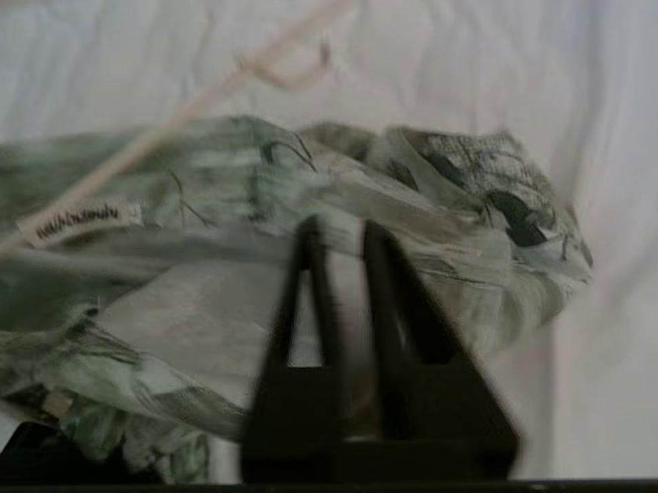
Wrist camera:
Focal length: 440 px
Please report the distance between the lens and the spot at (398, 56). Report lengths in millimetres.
346 millimetres
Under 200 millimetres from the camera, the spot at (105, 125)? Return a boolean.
False
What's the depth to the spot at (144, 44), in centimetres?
41.9 centimetres
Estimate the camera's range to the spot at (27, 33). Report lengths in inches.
18.2 inches
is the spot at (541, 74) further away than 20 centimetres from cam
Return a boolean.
True
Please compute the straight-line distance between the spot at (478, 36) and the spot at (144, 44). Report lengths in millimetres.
307 millimetres
